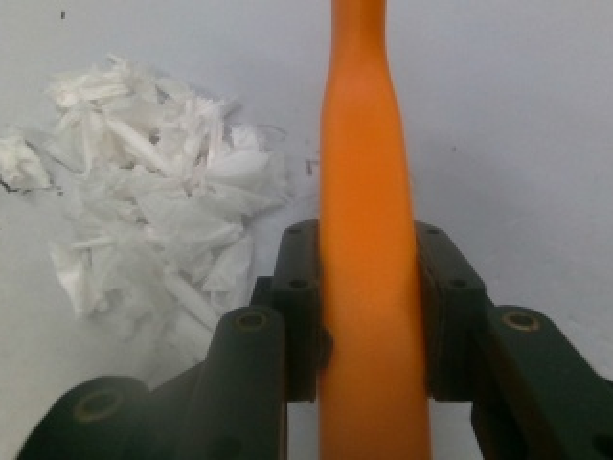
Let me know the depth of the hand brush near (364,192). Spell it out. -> ten centimetres
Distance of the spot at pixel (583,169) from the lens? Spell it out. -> seventeen centimetres
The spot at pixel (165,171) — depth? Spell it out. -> eighteen centimetres
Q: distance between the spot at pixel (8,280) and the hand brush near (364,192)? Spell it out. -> fifteen centimetres
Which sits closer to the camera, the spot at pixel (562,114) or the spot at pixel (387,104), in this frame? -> the spot at pixel (387,104)
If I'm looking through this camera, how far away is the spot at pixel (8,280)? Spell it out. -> seventeen centimetres
